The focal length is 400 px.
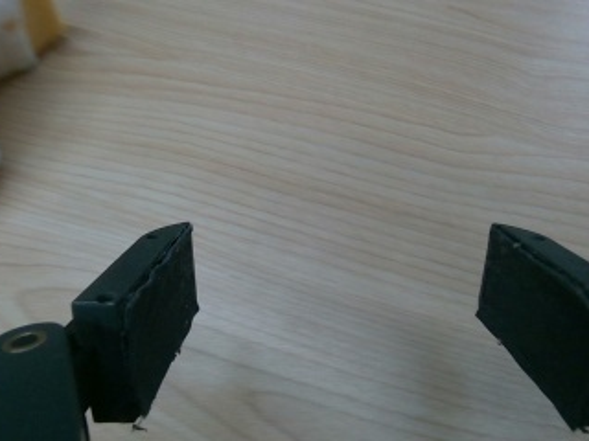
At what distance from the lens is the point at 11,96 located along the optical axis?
0.20 meters

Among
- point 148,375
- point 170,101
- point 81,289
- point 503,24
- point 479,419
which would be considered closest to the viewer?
point 148,375

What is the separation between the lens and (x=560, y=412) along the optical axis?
70 millimetres

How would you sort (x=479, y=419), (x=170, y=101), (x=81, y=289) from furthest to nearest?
1. (x=170, y=101)
2. (x=81, y=289)
3. (x=479, y=419)

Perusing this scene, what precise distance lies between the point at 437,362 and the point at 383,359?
1.6 cm

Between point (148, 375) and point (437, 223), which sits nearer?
point (148, 375)

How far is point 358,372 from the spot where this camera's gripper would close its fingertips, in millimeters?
39

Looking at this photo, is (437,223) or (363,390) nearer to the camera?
(363,390)

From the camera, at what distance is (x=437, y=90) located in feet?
0.60

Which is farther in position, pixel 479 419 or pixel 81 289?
pixel 81 289

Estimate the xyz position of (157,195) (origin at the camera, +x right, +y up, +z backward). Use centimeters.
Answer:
(-5.4, 1.0, -15.9)

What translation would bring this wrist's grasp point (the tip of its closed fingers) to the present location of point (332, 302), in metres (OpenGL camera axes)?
(0.001, -0.020, -0.018)

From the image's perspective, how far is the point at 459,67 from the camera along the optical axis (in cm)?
19.3

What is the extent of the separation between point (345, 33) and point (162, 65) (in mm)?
97

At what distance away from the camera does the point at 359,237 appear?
0.14m

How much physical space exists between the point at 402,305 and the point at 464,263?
27 mm

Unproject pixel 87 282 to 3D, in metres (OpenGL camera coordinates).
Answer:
(-0.071, -0.021, -0.139)

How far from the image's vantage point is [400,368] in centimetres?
11.7

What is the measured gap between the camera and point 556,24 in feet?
0.68

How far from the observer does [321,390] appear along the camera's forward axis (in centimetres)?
11.5

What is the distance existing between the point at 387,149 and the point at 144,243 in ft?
0.37

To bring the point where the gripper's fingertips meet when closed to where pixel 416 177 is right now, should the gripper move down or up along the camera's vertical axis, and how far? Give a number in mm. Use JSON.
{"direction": "up", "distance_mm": 23}

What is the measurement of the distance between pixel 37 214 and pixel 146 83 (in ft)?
0.27

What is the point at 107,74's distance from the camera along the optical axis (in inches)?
8.05

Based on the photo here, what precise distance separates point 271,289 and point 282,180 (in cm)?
4.6

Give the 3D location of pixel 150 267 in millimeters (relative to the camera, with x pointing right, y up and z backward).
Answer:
(-27, -9, -74)

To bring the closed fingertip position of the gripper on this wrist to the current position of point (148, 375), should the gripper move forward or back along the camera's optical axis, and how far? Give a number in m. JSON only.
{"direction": "back", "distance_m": 0.042}
